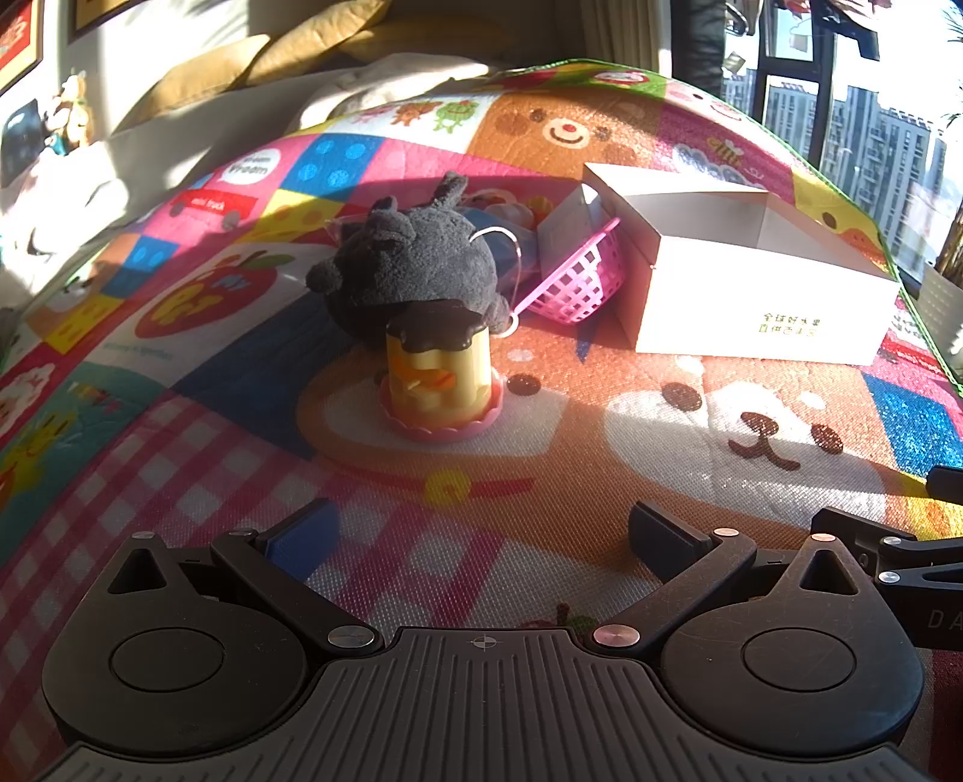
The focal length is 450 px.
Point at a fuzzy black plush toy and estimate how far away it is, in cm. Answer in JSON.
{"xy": [416, 254], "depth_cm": 18.4}
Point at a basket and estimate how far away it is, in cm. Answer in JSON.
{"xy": [590, 275], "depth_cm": 21.8}
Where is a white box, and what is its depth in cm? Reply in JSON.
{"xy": [730, 270], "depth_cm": 20.3}
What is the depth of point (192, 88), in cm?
82.7
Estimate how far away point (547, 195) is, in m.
0.42
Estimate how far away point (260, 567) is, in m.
0.08
